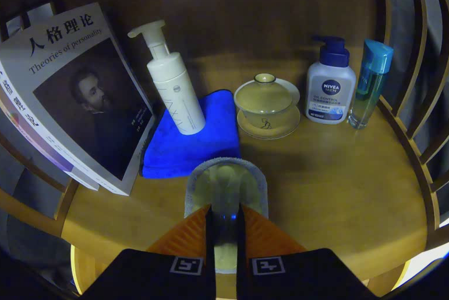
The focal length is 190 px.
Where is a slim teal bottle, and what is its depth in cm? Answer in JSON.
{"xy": [370, 82], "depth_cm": 16.7}
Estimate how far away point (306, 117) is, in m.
0.260
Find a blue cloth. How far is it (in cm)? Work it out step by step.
Location: (195, 137)
Opposite edges: (144, 153), (236, 121)
Span in the image = sqrt((236 - 144)^2 + (153 - 121)^2) = 97 px
True span ≈ 13.5 cm
Distance = focal length * true span / span in the image = 190 * 13.5 / 97 = 26.4 cm
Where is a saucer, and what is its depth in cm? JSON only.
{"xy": [270, 134], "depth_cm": 23.3}
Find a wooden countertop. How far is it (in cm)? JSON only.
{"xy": [341, 193], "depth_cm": 17.0}
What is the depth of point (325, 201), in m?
0.170
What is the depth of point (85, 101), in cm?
17.0
